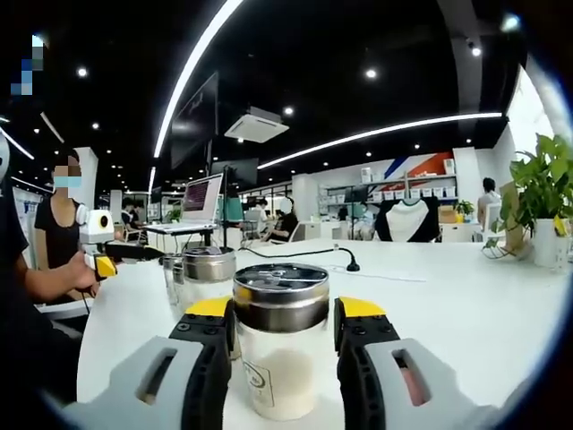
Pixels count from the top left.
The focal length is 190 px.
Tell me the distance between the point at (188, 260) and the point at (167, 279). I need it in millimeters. 171 mm
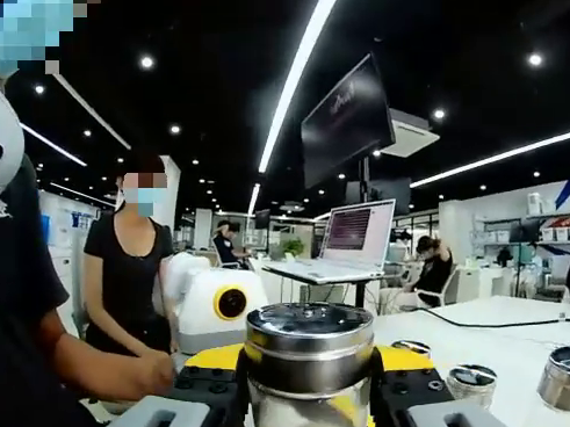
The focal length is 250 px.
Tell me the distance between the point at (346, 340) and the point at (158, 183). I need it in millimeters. 788 mm
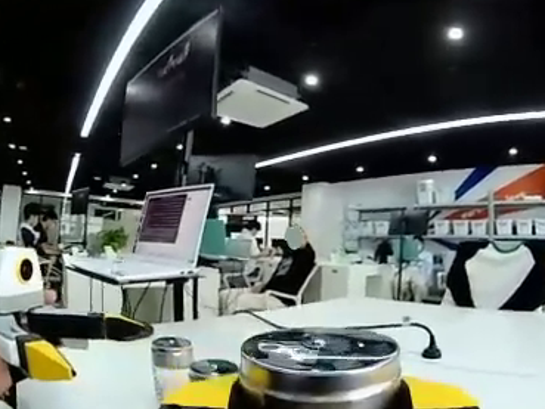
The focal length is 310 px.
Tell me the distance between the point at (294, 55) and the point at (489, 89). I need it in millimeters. 2261 mm
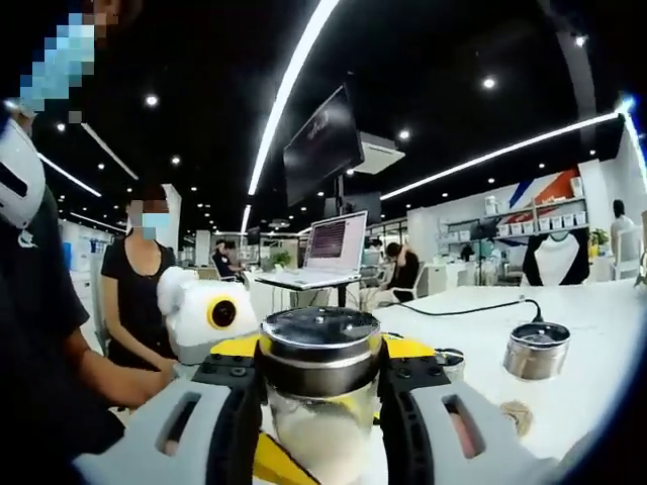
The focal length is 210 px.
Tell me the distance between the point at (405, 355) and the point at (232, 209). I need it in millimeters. 6297 mm
